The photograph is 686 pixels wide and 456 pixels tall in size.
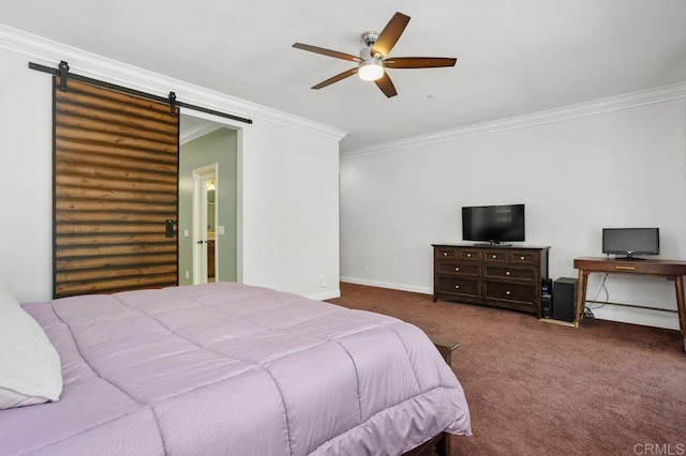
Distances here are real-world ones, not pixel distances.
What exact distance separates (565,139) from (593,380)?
3.20m

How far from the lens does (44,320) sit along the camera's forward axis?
1629 mm

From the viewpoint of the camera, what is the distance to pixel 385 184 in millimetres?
6438

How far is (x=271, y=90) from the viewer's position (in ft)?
12.6

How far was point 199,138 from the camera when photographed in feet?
18.0

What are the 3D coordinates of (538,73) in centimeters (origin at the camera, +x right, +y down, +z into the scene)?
(193, -153, 341)

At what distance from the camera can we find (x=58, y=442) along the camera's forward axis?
0.76 metres

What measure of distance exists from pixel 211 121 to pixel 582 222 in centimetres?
478

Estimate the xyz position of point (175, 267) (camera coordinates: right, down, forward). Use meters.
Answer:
(-1.79, 0.42, 3.70)

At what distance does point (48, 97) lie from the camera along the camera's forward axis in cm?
293

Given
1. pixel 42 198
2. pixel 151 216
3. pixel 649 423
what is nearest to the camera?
pixel 649 423

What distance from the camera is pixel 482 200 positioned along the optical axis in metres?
5.26

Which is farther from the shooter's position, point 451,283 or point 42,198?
point 451,283

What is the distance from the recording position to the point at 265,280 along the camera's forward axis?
454cm

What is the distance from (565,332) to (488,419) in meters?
2.25

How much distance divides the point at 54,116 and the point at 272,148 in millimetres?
2287

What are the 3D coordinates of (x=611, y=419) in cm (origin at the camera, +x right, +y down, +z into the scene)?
(160, 114, 206)

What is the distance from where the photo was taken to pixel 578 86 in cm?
375

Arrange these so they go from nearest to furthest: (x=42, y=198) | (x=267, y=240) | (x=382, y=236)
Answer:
(x=42, y=198), (x=267, y=240), (x=382, y=236)

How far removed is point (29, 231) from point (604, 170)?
6.01 metres

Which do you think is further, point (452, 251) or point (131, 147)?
point (452, 251)

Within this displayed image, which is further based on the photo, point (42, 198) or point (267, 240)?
point (267, 240)

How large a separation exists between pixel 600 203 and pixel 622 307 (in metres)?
1.27
